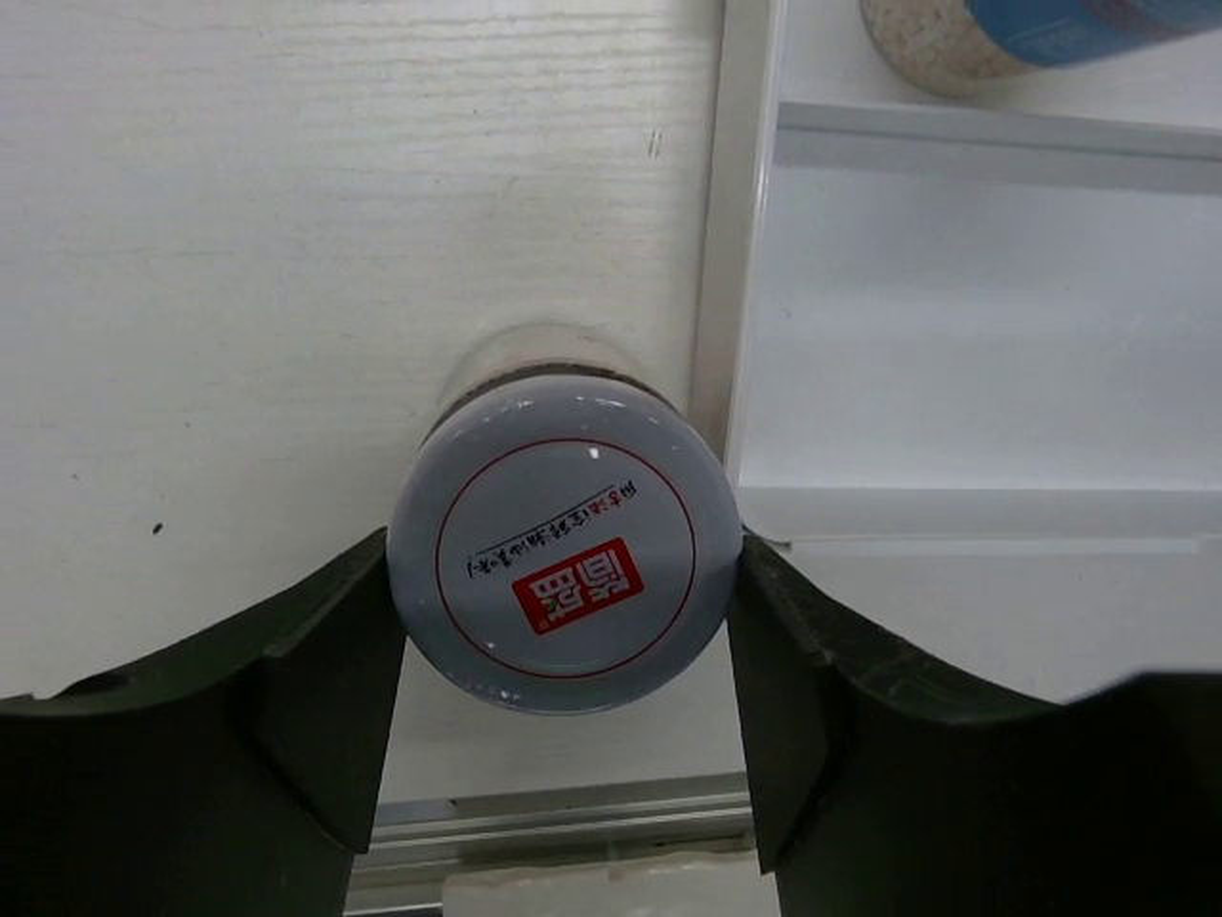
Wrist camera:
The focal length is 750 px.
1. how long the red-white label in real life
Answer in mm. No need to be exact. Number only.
20
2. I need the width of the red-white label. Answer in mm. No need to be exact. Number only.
11
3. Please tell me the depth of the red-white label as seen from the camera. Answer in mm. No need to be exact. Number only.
127
